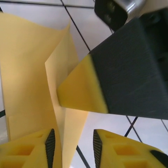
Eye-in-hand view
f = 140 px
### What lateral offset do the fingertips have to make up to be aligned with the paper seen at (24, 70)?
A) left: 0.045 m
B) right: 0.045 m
A) left: 0.045 m

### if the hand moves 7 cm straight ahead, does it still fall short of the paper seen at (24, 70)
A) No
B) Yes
A) No

